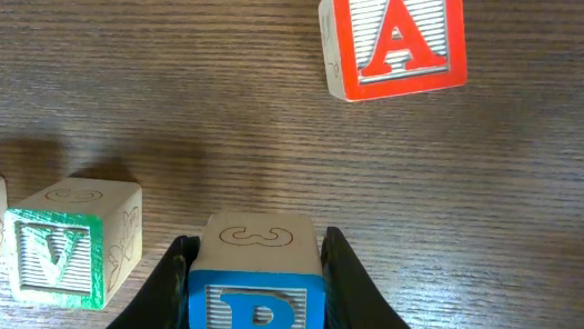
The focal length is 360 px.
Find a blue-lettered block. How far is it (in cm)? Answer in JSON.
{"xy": [255, 280], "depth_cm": 7.7}
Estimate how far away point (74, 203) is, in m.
0.11
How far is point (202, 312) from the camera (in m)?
0.08
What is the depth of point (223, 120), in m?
0.13
